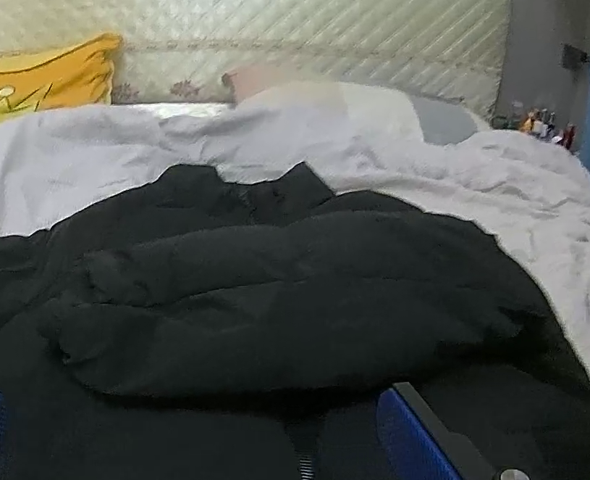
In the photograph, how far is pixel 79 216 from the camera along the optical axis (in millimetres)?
451

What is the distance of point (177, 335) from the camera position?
0.265m

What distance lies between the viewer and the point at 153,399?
0.900ft

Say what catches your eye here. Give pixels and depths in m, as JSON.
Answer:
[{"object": "yellow pillow", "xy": [6, 103], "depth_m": 0.831}, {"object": "quilted cream headboard", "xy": [216, 9], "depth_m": 1.067}, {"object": "large black padded jacket", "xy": [274, 306], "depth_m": 0.285}]

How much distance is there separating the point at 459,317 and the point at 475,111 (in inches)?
48.73

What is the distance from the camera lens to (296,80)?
3.302ft

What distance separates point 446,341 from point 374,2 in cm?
110.9

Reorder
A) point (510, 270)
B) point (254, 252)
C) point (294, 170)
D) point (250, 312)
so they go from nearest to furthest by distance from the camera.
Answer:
point (250, 312)
point (254, 252)
point (510, 270)
point (294, 170)

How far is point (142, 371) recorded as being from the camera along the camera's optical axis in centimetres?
25.7

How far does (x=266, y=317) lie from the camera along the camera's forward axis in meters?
0.278

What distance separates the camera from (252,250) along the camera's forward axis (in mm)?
322

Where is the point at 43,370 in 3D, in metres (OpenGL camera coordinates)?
(-0.178, -0.095, -0.273)

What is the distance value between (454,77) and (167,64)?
33.96 inches

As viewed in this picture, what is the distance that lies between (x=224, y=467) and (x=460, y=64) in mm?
1347

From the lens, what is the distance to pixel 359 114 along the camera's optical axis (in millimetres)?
925

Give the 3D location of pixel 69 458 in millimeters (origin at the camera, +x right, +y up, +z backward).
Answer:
(-132, -135, -222)

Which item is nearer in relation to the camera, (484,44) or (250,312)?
(250,312)
